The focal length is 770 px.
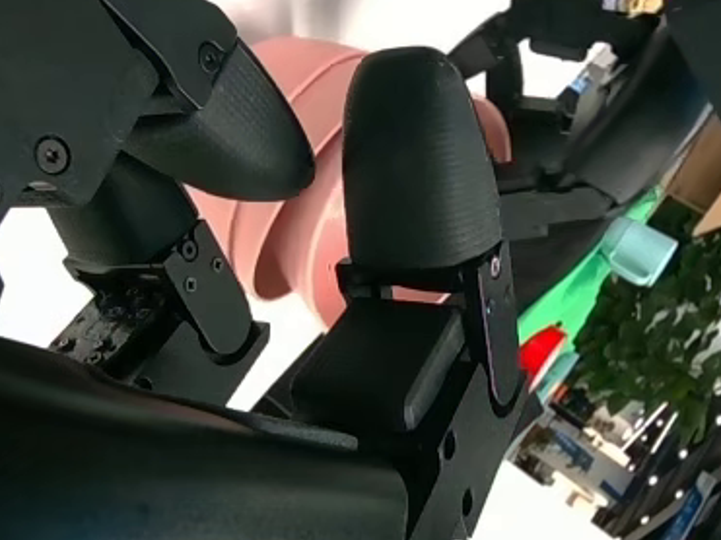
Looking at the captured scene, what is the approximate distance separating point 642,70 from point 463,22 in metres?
0.22

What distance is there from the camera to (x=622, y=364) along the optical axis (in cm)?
356.6

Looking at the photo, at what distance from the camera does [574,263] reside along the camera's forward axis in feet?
3.20

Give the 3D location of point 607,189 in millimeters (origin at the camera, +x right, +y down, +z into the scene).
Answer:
(109, -36, 331)

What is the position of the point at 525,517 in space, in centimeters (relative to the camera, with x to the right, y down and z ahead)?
(53.0, 79.6, 240.7)

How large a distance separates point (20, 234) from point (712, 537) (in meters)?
5.17

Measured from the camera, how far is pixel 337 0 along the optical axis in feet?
1.22

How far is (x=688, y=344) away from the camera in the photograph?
365.9 centimetres

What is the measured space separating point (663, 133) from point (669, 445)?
5091 mm

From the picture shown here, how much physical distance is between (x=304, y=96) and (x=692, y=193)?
1.91 metres

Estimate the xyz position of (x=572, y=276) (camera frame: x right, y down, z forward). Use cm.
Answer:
(27.9, 0.9, 99.2)

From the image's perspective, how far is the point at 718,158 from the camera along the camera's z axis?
74.09 inches

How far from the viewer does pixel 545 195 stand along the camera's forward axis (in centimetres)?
34.2

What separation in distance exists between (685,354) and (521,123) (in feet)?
12.00

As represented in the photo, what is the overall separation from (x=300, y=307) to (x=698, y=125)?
313mm

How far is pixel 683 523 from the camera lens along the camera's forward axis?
474.0 cm

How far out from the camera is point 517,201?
1.145ft

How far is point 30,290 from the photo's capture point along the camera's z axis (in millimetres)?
309
